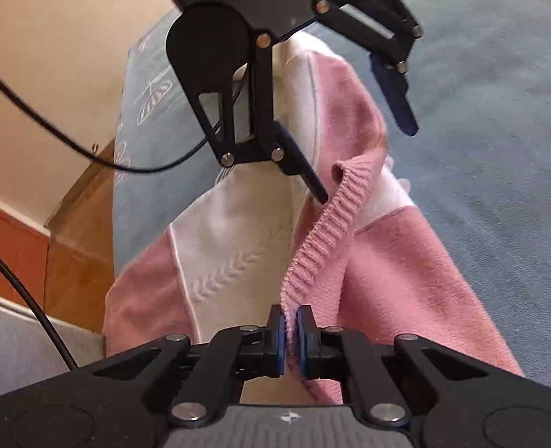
What's the distance from my viewpoint to the spot at pixel 462,51? [cm] A rough figure will do. Return JSON. Answer: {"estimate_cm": 25}
Let me know whether the spot at pixel 63,166 is farther from the camera than 430 centimetres. Return JSON. Answer: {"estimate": false}
Depth comparison between the spot at pixel 122,299 and the spot at pixel 137,115: which is farther? Return JSON. Answer: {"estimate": "spot at pixel 137,115"}
Judging from the image, how far is the spot at pixel 122,299 from the spot at pixel 134,338? [cm] A rough figure will do. Return JSON. Answer: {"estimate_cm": 6}
